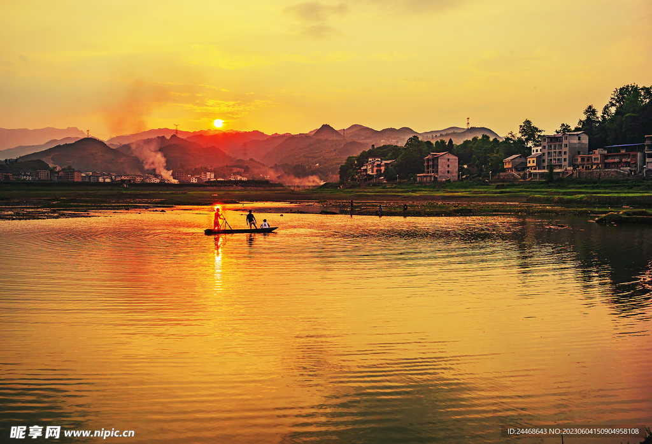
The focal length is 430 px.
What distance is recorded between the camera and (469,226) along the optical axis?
46.3m

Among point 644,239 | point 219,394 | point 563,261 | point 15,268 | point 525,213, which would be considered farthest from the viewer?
point 525,213

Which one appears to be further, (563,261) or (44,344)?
(563,261)

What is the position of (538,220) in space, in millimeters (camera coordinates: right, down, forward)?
(25879, -155, 52906)

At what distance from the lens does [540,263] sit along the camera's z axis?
25.2 m

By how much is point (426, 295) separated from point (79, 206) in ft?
254

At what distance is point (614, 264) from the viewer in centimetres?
2527

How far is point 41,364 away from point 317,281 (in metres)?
11.4

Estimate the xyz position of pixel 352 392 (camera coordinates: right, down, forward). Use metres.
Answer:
(0.56, 3.61, 9.18)

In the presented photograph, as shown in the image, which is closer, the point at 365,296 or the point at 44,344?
the point at 44,344

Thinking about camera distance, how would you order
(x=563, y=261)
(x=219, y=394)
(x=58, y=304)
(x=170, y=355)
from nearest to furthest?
(x=219, y=394)
(x=170, y=355)
(x=58, y=304)
(x=563, y=261)

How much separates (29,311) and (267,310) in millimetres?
7958

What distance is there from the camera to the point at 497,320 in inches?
565

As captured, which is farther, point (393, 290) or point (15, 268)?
point (15, 268)

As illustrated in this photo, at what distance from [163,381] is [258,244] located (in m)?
23.3

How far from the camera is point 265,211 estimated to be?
74.1 metres

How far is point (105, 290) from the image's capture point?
1784 cm

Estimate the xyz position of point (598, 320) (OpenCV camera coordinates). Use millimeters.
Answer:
(9058, 3284, 14445)

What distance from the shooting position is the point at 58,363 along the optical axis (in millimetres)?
10383

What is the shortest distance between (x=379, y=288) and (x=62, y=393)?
12358 millimetres

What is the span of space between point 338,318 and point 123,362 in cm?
656

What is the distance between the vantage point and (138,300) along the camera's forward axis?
643 inches

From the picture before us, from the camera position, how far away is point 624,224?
48531 mm
